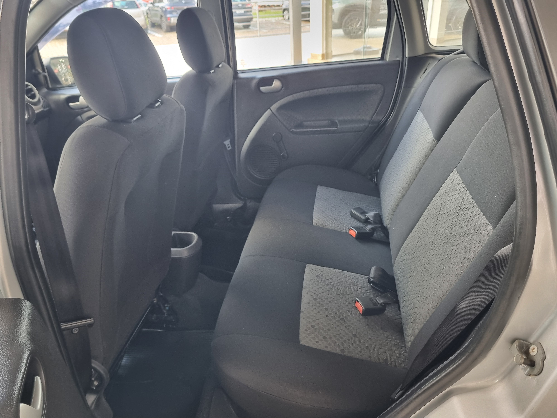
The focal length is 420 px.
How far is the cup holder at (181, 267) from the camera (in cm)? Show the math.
Edges: (189, 231), (176, 295)
Physical size ≈ 26.1 cm
Size in the image = √((189 - 176)² + (295 - 231)²) = 65 px
Depth = focal length · physical size / size in the image = 420 · 26.1 / 65 = 168.6 cm
